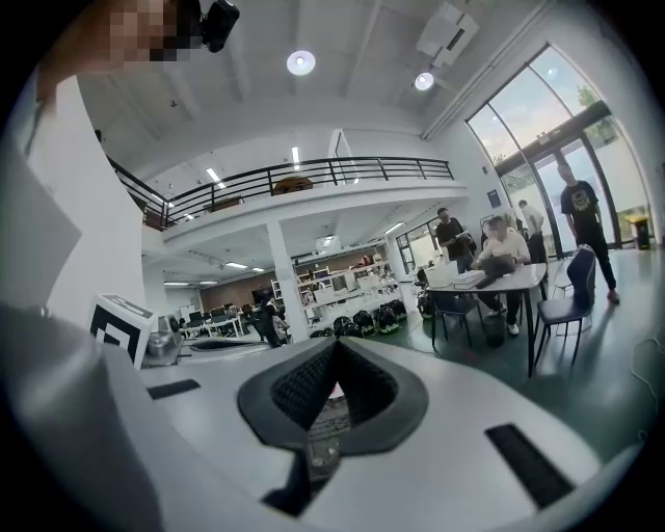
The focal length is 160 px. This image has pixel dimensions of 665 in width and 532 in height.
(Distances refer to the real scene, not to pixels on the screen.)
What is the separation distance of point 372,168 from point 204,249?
4.907 m

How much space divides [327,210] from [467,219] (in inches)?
171.35

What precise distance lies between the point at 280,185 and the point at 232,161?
350.6 cm

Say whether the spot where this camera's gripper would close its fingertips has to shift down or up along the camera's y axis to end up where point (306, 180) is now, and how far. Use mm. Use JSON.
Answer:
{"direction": "up", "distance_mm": 1943}

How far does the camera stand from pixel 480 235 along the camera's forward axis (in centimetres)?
359.9

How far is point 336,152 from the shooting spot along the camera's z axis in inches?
185.12

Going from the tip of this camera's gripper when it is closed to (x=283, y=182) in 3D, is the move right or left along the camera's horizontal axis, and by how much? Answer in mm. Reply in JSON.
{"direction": "left", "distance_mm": 1126}

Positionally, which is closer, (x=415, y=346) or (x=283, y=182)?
(x=415, y=346)

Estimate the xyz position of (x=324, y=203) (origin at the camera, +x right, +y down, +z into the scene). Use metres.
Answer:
(-0.199, -1.187, 2.910)

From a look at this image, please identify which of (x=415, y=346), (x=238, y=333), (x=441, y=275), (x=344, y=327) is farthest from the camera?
(x=238, y=333)

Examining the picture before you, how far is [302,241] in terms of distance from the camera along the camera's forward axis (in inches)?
223.67

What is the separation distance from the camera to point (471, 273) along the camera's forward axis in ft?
3.958

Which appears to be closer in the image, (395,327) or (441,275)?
(441,275)

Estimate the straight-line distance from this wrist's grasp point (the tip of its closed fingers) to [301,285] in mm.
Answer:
2744

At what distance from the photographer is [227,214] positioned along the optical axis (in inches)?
99.79

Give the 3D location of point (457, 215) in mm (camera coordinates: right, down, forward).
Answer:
(3977, -1593, 4226)

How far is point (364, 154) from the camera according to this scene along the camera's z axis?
3694mm

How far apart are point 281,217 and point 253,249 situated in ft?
8.715

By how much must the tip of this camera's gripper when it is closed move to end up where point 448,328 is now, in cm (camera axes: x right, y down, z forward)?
(162.7, 86.7, 176.7)

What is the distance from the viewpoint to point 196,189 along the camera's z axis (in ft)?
8.929

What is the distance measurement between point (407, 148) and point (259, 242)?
208.72 inches

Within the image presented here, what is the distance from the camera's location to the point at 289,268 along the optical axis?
8.874 feet

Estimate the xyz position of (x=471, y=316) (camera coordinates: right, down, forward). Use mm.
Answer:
(2094, 798, 1909)

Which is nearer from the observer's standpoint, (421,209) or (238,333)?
(421,209)

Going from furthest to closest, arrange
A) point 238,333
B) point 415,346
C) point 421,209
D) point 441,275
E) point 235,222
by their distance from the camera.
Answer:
point 238,333
point 421,209
point 235,222
point 415,346
point 441,275

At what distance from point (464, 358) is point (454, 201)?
4810mm

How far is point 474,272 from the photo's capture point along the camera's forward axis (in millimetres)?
1189
